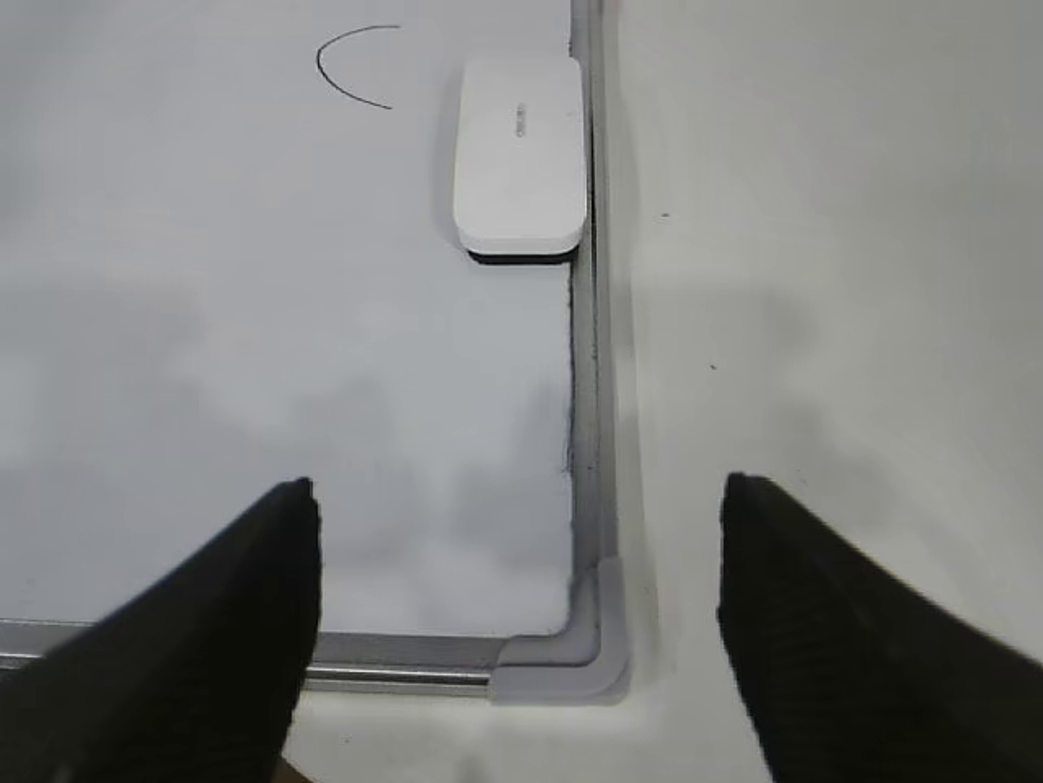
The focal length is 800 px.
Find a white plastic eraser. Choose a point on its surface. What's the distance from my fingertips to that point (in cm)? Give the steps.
Where the fingertips would meet: at (517, 529), depth ≈ 12.1 cm
White plastic eraser: at (519, 186), depth ≈ 38.2 cm
Ahead = object depth - fingertip depth = 38.2 - 12.1 = 26.1 cm
Right of the fingertips ≈ -0.2 cm
Down from the fingertips ≈ -10.9 cm
Straight-line distance = sqrt(ahead^2 + right^2 + down^2) = sqrt(26.1^2 + (-0.2)^2 + (-10.9)^2) = 28.3 cm
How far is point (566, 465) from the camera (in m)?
0.311
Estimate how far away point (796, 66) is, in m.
0.470
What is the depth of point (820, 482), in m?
0.322
